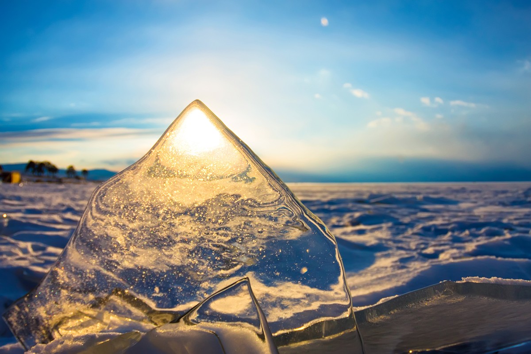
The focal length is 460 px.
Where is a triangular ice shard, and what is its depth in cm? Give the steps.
Pixel: (190, 244)
Edges: (9, 308), (325, 228)
Apparent size = sqrt((325 - 9)^2 + (308 - 228)^2) = 326 px
Real size ≈ 42.0 cm
Distance = focal length * real size / apparent size = 460 * 42.0 / 326 = 59.3 cm
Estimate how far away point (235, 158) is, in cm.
62.8
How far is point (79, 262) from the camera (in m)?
0.616
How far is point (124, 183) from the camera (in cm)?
64.2
